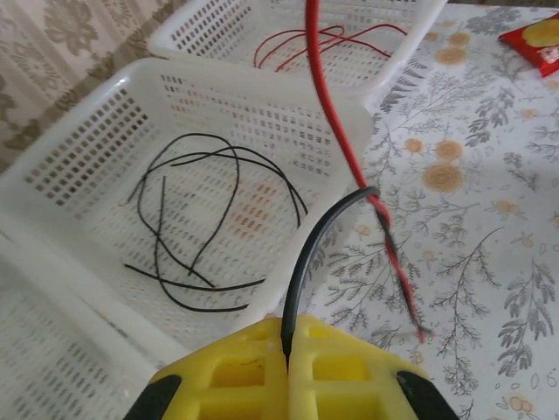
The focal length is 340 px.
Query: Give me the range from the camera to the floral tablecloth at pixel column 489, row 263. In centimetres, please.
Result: 31 centimetres
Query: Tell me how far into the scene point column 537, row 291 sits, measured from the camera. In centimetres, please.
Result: 29 centimetres
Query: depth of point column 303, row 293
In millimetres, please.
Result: 334 millimetres
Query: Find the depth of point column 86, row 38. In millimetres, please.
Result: 451 millimetres
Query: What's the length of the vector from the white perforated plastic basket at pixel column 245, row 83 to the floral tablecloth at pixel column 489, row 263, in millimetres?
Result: 302 millimetres
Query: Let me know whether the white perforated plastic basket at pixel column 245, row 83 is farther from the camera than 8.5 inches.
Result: Yes
